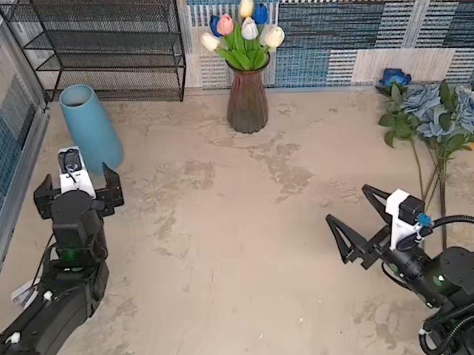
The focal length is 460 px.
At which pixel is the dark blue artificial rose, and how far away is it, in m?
(391, 76), 1.210 m
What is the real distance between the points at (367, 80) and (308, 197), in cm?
45.4
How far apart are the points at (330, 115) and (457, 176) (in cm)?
33.3
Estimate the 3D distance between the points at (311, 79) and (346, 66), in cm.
9.8
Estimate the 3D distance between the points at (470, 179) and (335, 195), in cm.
31.8
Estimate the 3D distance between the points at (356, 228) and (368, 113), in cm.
53.6
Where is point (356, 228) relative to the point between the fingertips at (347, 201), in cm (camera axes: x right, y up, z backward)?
0.0, -3.3, 6.4
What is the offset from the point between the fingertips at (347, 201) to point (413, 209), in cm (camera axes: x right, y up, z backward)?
6.6, 0.6, 12.8
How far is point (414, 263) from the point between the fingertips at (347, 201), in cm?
14.4
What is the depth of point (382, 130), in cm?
113.6
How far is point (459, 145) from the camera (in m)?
1.08
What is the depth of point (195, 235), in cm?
97.3
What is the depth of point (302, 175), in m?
1.06
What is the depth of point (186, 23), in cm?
112.2
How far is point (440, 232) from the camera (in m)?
0.97
